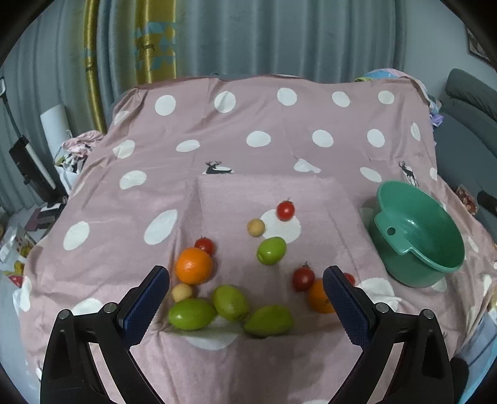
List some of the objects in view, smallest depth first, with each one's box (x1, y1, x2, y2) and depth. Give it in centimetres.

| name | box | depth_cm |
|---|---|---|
| green mango | [168, 298, 217, 331] | 16.6 |
| green mango | [244, 305, 294, 337] | 16.8 |
| green mango | [212, 285, 250, 322] | 18.3 |
| orange fruit | [307, 279, 335, 314] | 18.4 |
| small tan round fruit | [171, 283, 194, 303] | 19.7 |
| orange fruit | [175, 247, 213, 285] | 20.7 |
| red cherry tomato | [292, 263, 315, 292] | 21.3 |
| green mango | [257, 236, 286, 265] | 23.8 |
| red cherry tomato | [194, 237, 215, 256] | 25.1 |
| small tan round fruit | [247, 218, 265, 237] | 27.7 |
| red cherry tomato | [276, 200, 295, 222] | 30.5 |

